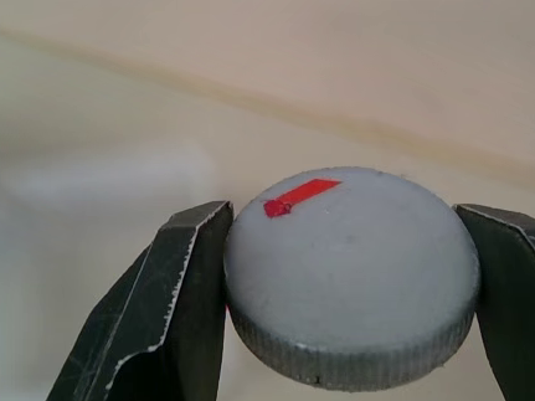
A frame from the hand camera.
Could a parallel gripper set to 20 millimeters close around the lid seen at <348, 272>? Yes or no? No.
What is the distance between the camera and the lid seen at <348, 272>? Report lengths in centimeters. ~8.4 centimeters.
